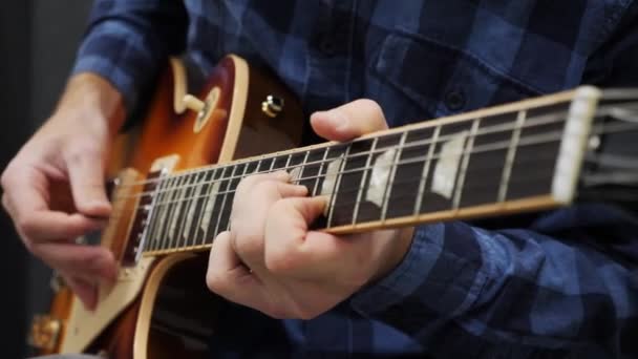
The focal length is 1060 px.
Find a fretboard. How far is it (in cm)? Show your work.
Position in the image: (387, 176)
Opposite edges: (135, 220), (586, 139)
Size in pixels = sqrt((586 - 135)^2 + (220 - 139)^2) = 458 px
Real size ≈ 25.0 cm
Depth = focal length * real size / size in pixels = 1060 * 25.0 / 458 = 57.9 cm
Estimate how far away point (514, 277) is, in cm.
72.2
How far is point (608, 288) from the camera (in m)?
0.751
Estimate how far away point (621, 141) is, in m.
0.503
